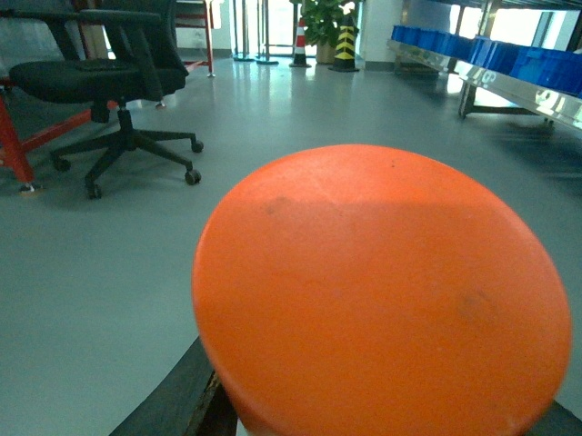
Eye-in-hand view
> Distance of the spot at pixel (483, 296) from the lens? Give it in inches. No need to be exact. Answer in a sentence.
Relative to the camera, the spot at pixel (483, 296) sits at a depth of 3in.
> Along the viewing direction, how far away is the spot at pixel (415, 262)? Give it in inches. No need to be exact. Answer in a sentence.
From the lens, the spot at pixel (415, 262) is about 3in away.
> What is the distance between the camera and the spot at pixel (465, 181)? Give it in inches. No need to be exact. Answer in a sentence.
The estimated depth of the spot at pixel (465, 181) from the camera is 3in.
